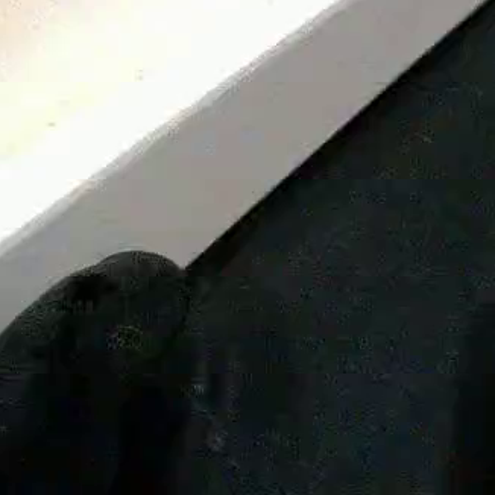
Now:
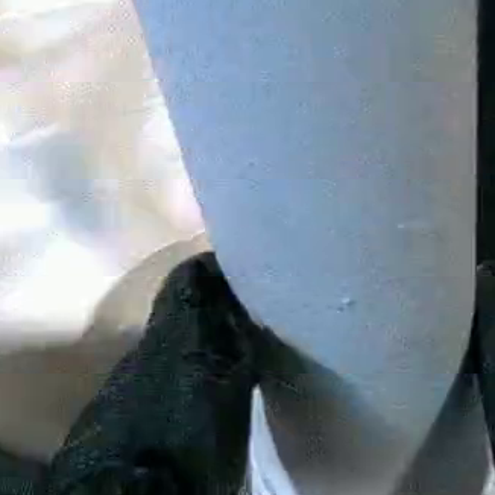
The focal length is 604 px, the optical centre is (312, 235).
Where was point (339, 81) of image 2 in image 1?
moved
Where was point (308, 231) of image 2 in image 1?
out of view
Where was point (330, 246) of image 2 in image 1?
out of view
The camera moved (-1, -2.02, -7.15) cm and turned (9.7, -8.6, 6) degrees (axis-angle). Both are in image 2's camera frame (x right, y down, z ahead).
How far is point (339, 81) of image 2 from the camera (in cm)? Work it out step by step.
In image 1: it moved, so can't triangulate
Depth ≈ 6.9 cm
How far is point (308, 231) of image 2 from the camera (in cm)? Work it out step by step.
In image 1: out of view, so can't triangulate
Depth ≈ 8.0 cm
